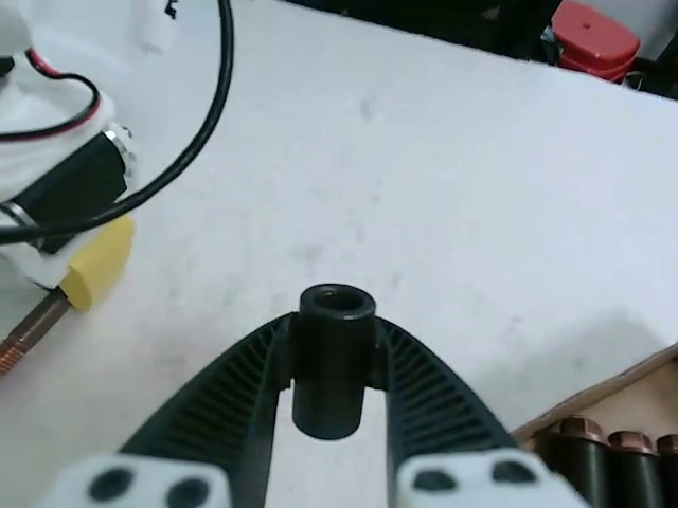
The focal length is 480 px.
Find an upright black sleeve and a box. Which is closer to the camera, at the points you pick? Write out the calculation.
Upright black sleeve: pixel (336, 365), depth ≈ 12.0 cm
Box: pixel (600, 406), depth ≈ 22.0 cm
Comparison: 12.0 < 22.0
Closer to the camera: upright black sleeve
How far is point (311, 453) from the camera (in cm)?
18.3
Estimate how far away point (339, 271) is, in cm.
23.6
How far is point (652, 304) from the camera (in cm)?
26.0
